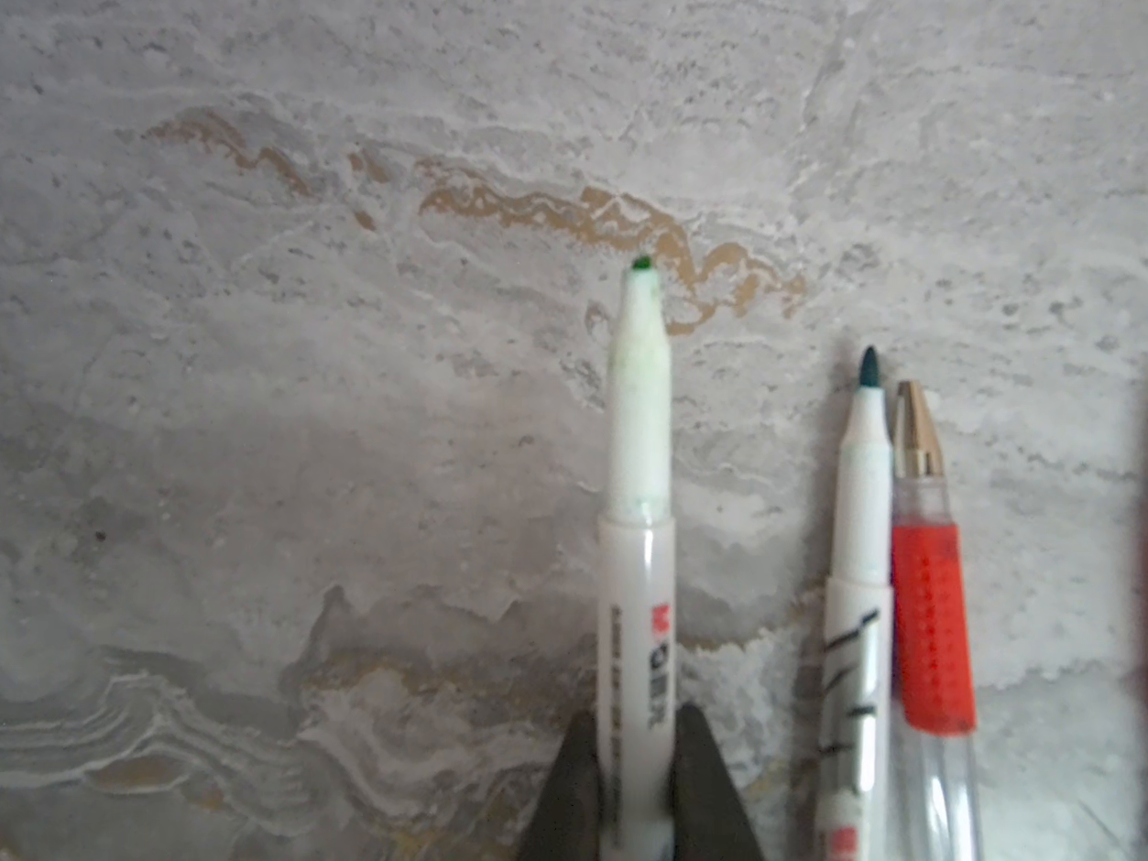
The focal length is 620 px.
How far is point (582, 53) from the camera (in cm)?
11.6
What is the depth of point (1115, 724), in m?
0.100
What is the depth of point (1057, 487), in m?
0.105
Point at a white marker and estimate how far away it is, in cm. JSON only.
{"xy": [858, 588], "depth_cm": 9.7}
